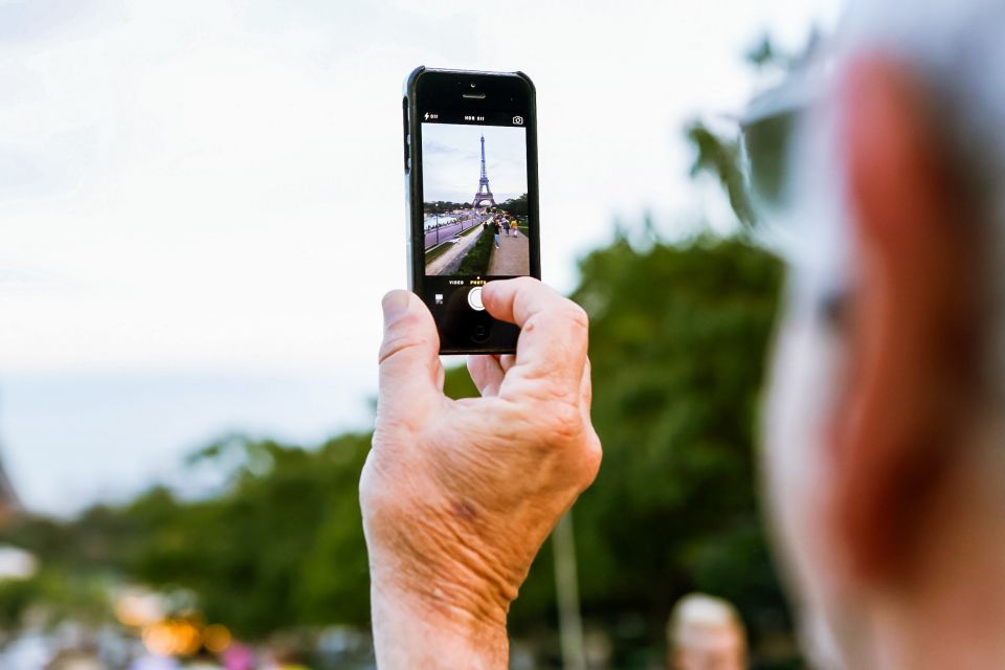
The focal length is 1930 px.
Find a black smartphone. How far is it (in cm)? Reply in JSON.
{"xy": [470, 197], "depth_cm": 85.8}
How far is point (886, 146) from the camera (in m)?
0.40
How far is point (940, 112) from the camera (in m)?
0.40
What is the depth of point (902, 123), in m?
0.40
